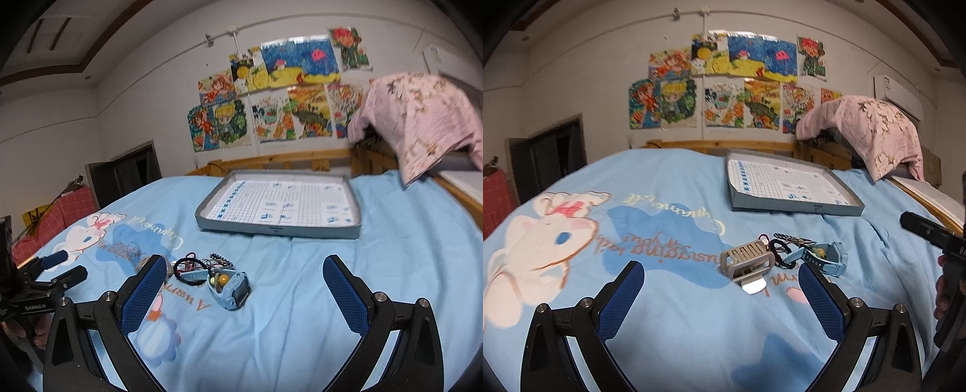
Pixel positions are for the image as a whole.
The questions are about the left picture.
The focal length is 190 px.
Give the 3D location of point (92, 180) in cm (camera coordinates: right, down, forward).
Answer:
(-131.8, -20.4, 121.7)

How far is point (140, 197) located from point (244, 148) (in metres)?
0.91

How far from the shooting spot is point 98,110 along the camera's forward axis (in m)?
1.76

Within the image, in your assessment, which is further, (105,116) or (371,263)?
(105,116)

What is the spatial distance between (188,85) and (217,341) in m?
1.61

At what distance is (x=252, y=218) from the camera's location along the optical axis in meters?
0.41

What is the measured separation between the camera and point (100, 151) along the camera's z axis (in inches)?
76.90

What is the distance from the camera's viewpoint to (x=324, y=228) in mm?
297

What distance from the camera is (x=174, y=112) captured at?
1.38 m

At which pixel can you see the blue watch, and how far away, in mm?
(231,288), 214 mm

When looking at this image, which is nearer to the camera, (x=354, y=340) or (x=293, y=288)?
(x=354, y=340)

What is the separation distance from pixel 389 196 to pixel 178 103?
1.57 m

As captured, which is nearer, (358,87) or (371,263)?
(371,263)

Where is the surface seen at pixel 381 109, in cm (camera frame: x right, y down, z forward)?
(46.0, -31.5, 42.7)

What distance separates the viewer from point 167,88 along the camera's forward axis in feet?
4.31

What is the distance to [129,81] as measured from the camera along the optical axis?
4.647ft

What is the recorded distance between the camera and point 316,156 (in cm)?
109.8

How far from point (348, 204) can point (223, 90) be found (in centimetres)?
121.2
